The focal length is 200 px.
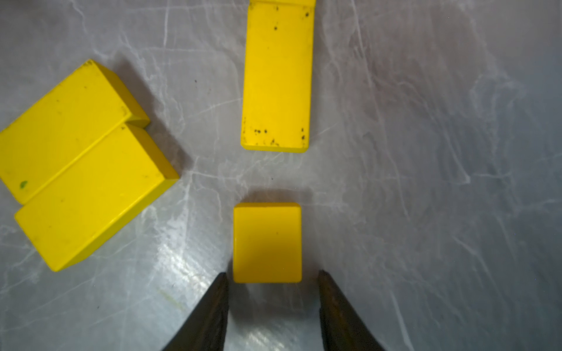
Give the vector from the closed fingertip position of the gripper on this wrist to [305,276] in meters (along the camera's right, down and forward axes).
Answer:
(0.015, -0.001, 0.005)

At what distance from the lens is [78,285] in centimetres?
10.0

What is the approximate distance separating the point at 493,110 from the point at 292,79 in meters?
0.110

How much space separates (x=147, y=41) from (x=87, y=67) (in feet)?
0.101

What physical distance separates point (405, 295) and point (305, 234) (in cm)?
5.9

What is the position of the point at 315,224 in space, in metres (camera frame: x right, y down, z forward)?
(0.021, 0.025, 0.101)

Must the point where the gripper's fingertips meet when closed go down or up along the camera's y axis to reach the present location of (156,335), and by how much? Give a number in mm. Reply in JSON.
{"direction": "down", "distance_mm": 27}

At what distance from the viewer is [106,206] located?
3.37 inches

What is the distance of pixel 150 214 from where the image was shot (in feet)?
0.329

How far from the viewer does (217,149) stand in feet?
0.334

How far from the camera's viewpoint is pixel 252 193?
101mm

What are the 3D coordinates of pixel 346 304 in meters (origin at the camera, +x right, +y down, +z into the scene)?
(0.026, 0.046, 0.072)

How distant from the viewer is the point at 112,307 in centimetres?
10.0

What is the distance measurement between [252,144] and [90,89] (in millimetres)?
76

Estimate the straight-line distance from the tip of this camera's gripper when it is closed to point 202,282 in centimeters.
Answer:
3.8

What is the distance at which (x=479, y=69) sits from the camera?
0.105m

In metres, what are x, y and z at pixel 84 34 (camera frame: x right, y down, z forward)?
(-0.101, -0.067, 0.103)

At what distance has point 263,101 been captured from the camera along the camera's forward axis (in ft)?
0.290

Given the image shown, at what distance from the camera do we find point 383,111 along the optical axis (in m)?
0.104

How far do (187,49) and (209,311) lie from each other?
0.374ft

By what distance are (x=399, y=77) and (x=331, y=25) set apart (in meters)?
0.045

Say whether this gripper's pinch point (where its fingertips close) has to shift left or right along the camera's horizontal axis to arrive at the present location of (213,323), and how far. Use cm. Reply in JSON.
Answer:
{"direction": "left", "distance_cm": 2.3}
